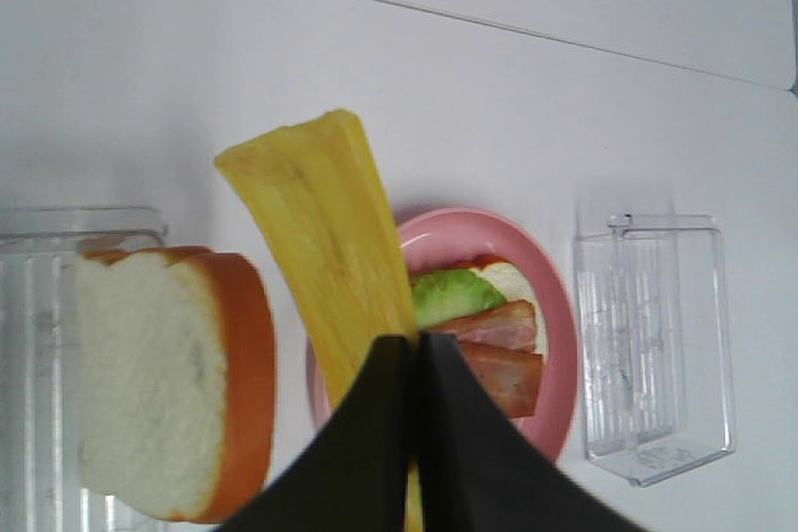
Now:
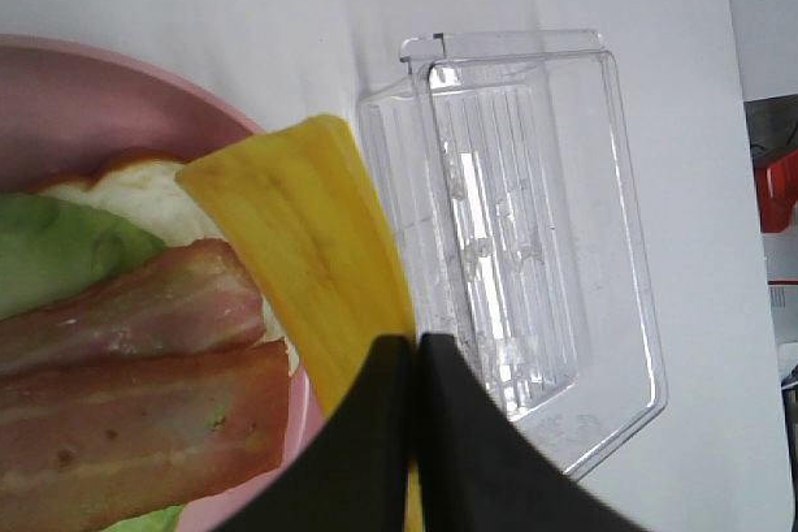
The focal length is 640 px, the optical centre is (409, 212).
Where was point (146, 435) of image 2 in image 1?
[493, 380]
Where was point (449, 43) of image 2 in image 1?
[633, 220]
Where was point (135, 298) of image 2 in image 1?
[497, 320]
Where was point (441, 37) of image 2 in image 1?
[629, 216]
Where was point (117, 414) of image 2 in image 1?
[486, 367]
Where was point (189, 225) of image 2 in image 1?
[515, 293]
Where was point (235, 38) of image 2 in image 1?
[525, 205]
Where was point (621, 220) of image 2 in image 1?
[717, 331]
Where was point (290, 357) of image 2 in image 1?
[541, 364]
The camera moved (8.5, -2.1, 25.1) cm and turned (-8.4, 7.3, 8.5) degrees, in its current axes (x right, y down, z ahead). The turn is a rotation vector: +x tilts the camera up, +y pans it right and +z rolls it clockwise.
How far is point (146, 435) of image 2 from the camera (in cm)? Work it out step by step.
Match in image 1: (493, 380)
Lens distortion: small
With the camera's turn undone = (493, 380) rotated by (8.4, -7.3, -8.5) degrees = (426, 274)
Parallax in x = 426 - 146 = 280 px
Pixels from centre = 426 - 409 = 17 px
Depth = (focal length * move right - pixels from centre * move ahead) / parallax = (640 * 8.5 - 17 * 25.1) / 280 = (5440 - 426.7) / 280 = 5013.3 / 280 = 17.9 cm
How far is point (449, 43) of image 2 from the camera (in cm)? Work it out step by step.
Match in image 1: (633, 220)
Lens distortion: small
With the camera's turn undone = (633, 220) rotated by (8.4, -7.3, -8.5) degrees = (539, 101)
Parallax in x = 539 - 449 = 90 px
Pixels from centre = 539 - 409 = 130 px
Depth = (focal length * move right - pixels from centre * move ahead) / parallax = (640 * 8.5 - 130 * 25.1) / 90 = (5440 - 3263) / 90 = 2177 / 90 = 24.2 cm
